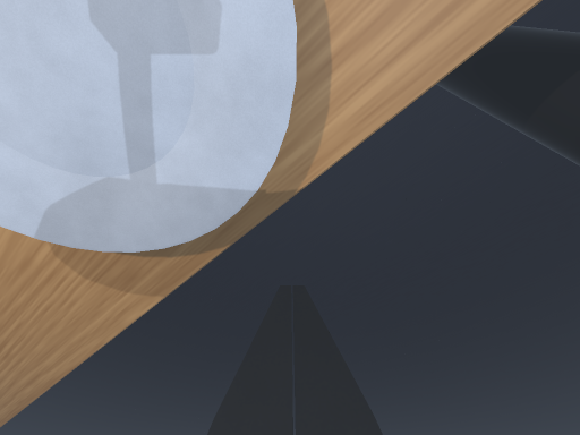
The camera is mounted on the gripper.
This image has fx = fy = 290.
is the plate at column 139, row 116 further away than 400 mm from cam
no

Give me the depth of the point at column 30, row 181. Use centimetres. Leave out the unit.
19.3

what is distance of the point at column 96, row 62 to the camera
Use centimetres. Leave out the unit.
15.4

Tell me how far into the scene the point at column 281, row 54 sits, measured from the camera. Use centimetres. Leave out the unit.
13.8

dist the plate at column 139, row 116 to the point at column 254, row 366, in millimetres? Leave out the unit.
158

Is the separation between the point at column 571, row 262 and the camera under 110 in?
yes

